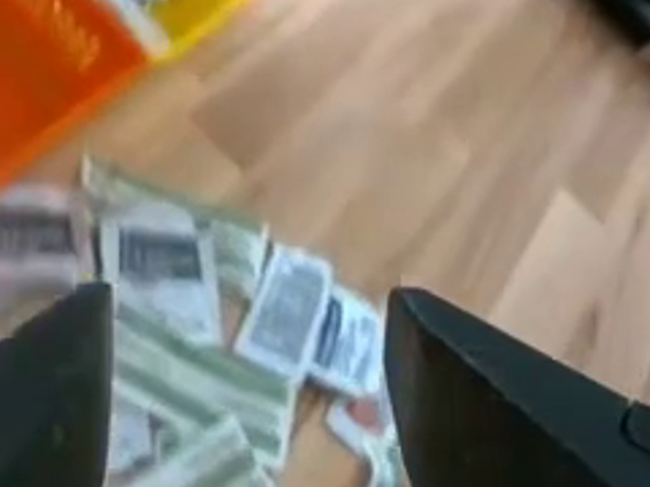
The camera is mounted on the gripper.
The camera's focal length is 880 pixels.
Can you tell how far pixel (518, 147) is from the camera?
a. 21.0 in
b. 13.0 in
a
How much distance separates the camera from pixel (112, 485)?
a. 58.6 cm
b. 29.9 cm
b
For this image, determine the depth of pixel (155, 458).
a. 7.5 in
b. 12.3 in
b
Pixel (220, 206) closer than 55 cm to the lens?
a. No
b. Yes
b
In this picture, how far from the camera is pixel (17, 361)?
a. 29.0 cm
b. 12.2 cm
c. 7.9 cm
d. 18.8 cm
c
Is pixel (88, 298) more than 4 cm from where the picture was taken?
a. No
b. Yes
b
